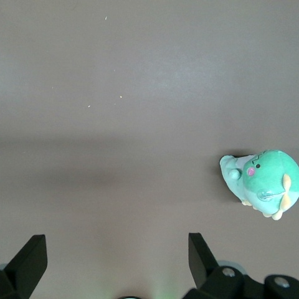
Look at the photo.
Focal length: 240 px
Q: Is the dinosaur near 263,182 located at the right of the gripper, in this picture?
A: yes
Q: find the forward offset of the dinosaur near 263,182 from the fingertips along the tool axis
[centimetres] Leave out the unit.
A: 27.3
